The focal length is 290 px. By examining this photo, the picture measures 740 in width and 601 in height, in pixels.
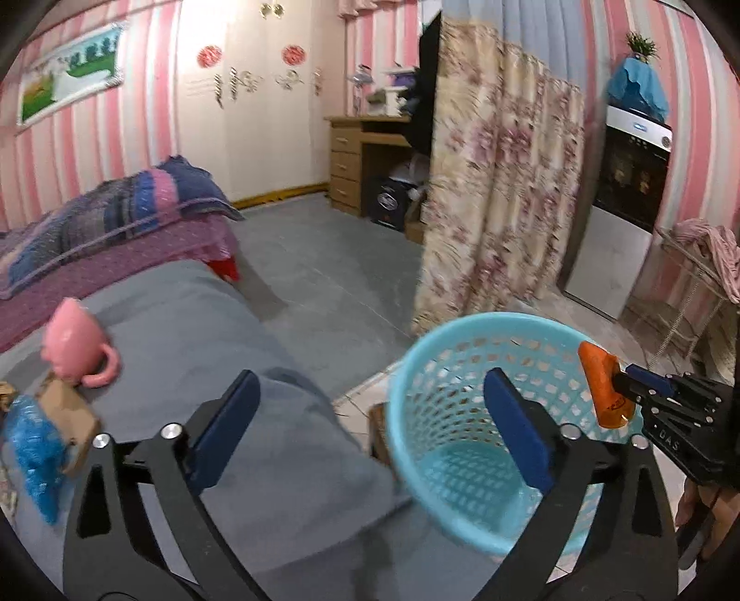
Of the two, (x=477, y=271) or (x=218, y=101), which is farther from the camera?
(x=218, y=101)

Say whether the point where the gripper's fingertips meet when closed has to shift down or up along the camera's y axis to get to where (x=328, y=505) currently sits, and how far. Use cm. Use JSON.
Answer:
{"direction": "down", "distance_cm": 9.2}

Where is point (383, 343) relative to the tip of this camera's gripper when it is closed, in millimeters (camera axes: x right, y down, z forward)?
(47, 134, 849)

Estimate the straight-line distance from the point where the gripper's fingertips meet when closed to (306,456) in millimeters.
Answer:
91

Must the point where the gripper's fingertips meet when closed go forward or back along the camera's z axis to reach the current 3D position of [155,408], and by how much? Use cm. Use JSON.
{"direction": "forward", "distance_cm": 4.1}

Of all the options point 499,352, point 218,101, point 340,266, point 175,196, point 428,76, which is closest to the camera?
point 499,352

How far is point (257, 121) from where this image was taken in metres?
1.935

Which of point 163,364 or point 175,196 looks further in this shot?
point 175,196

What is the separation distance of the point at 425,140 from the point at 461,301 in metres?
0.839

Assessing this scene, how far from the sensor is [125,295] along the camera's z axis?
278 mm

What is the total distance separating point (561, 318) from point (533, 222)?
0.529 metres

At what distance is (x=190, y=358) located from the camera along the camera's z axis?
0.219 meters

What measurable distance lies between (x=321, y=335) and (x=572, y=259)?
1246 mm

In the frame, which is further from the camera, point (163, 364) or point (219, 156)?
point (219, 156)

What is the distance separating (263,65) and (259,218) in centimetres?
137.1

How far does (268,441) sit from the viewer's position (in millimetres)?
169

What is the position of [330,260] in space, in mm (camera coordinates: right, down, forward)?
(-204, -179, 1475)

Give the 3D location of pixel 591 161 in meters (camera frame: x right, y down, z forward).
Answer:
(1.033, -0.619, 0.921)

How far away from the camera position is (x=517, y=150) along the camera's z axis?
0.624 m

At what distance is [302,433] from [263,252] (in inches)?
59.28

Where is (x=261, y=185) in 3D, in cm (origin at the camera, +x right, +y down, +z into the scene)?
(-94.9, -95.1, 224.8)

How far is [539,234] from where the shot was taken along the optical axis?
3.010 ft

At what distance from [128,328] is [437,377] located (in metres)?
0.348

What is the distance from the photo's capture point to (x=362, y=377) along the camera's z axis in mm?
850

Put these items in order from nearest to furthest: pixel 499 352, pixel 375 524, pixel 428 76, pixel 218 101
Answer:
pixel 375 524 < pixel 499 352 < pixel 428 76 < pixel 218 101

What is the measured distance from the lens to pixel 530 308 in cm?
113.5

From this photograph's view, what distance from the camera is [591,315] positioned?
1108mm
